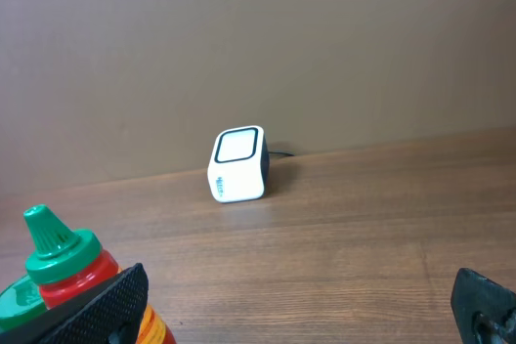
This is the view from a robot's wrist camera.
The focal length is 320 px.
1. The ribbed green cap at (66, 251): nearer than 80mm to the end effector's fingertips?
No
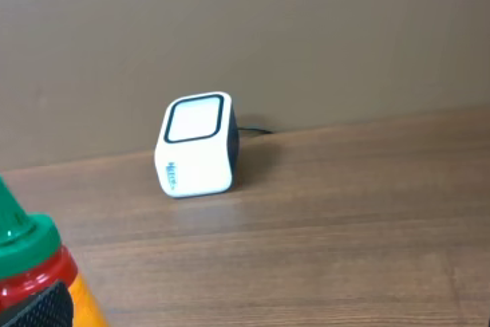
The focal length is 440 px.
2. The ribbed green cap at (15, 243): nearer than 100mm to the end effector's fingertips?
No
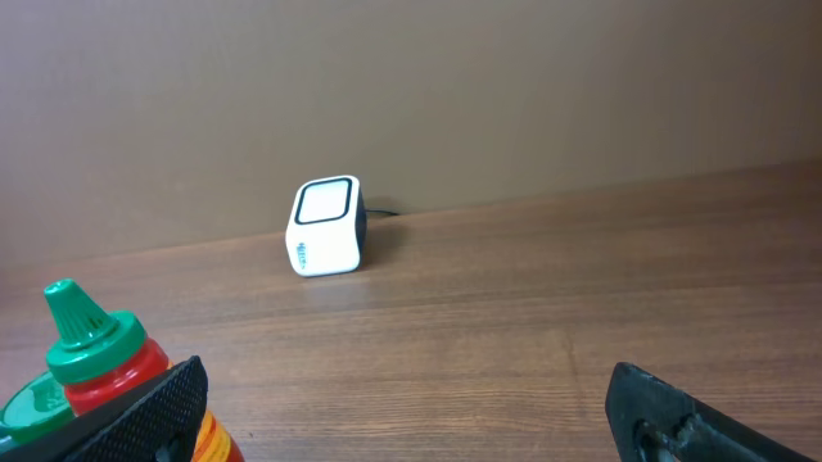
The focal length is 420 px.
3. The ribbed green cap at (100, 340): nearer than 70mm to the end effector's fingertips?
No
